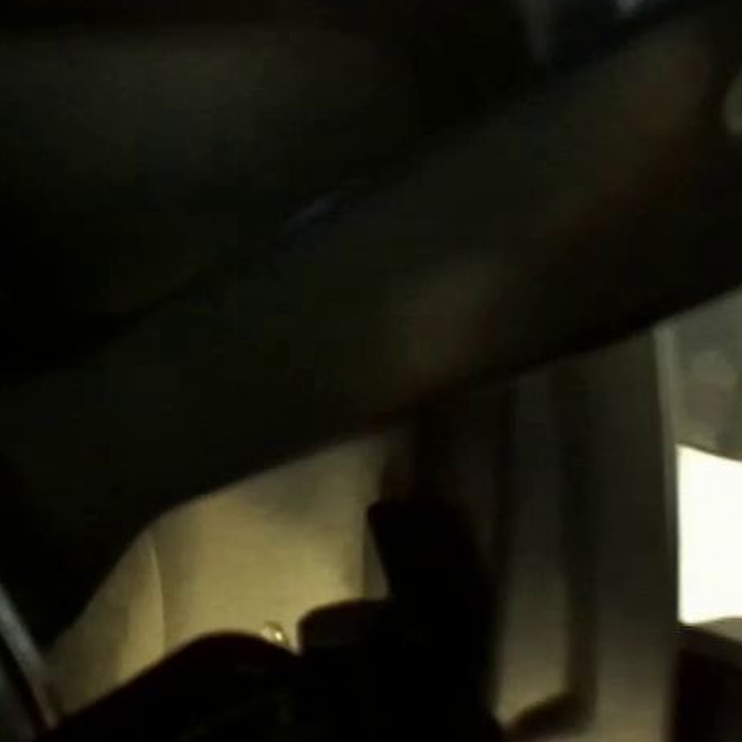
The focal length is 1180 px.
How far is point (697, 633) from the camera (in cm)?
12.5
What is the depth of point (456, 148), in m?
0.09
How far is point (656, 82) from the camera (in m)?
0.08
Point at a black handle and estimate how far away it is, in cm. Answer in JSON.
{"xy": [636, 187], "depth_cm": 8.3}
